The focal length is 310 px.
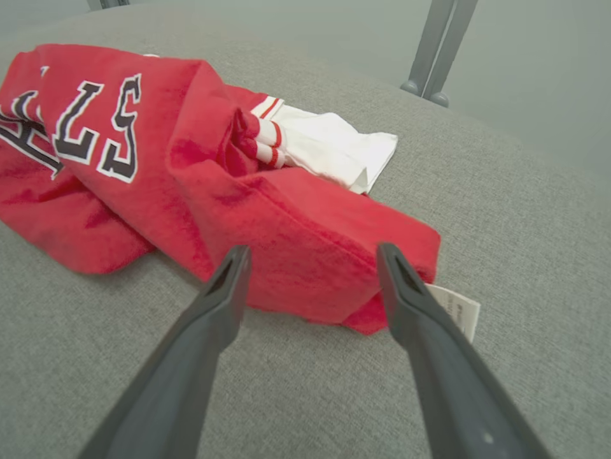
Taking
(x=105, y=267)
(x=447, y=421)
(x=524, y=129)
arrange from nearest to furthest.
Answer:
(x=447, y=421), (x=105, y=267), (x=524, y=129)

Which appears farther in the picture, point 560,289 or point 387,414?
point 560,289

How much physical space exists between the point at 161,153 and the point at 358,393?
0.151 metres

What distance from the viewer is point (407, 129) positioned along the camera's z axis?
0.984 feet

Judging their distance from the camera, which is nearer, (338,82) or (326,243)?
(326,243)

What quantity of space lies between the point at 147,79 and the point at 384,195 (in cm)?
16.9

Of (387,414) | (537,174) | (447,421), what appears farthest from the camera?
(537,174)

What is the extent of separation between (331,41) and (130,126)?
0.685 meters

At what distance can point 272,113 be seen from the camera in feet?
0.894

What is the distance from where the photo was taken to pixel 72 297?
6.96 inches

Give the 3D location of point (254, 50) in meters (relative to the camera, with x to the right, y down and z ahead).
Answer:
(-0.065, -0.226, 0.392)

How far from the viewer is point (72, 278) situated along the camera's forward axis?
0.183 meters

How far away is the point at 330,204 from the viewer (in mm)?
141

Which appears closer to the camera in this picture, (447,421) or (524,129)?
(447,421)

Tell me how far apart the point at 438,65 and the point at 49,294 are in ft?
2.307

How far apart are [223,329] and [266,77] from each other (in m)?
0.324

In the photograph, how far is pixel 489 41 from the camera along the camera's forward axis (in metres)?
0.544

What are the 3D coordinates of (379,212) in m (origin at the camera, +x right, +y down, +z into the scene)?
(0.035, -0.008, 0.150)

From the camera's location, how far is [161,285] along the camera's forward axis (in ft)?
0.593

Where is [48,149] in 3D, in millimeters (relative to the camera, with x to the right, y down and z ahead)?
(-165, -51, 195)

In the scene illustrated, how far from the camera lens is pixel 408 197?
0.235 metres

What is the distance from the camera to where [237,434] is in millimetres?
142

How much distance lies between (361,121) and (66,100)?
0.229 metres
